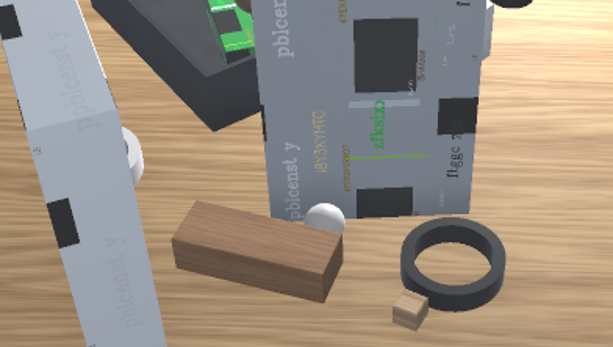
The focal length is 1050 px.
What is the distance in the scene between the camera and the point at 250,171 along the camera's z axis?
110.3 cm

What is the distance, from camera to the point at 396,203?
1.030 metres

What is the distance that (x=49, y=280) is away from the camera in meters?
1.006

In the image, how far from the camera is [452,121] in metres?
0.958

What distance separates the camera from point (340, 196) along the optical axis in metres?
1.022

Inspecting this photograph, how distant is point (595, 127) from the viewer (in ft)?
3.708

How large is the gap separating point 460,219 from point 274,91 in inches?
8.75

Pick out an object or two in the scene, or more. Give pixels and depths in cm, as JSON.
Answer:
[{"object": "box", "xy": [83, 178], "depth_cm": 72.2}]

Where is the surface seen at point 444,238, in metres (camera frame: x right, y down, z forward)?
(0.134, 0.063, 1.010)

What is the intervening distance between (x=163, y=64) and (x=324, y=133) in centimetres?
30.3

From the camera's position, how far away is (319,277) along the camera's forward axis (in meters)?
0.942

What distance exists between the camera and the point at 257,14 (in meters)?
0.879

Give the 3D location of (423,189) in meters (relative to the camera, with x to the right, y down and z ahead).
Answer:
(0.113, 0.016, 1.017)

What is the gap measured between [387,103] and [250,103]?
253 millimetres
